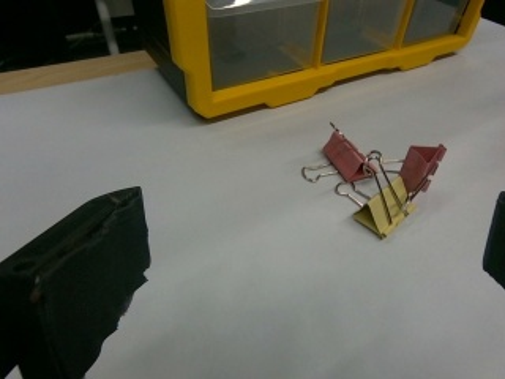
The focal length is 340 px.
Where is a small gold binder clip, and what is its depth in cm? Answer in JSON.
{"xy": [385, 209], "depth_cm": 23.3}
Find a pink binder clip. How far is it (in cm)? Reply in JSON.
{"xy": [347, 160], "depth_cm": 26.7}
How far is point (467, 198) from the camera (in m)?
0.269
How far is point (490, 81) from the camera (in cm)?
42.2
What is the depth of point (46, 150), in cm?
26.9
